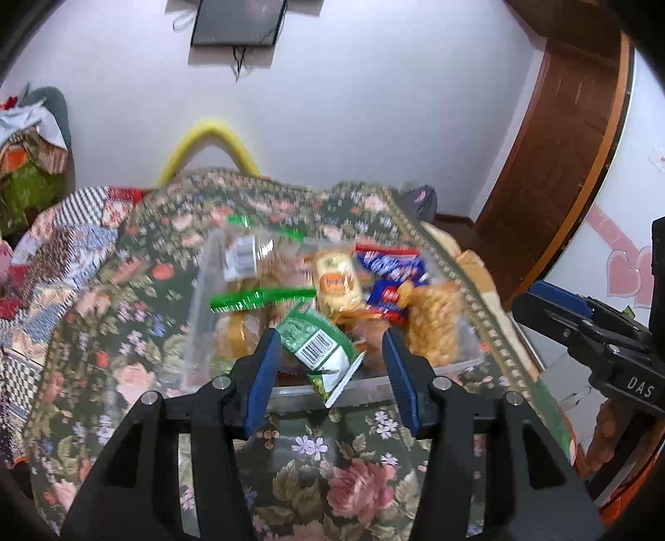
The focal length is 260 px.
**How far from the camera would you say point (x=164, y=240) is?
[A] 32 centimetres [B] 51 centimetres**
A

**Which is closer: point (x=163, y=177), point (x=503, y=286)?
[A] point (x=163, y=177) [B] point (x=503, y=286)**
A

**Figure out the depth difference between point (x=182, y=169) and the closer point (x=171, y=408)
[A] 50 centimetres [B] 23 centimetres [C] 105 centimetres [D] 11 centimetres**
C

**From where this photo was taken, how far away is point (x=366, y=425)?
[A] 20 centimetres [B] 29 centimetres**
A

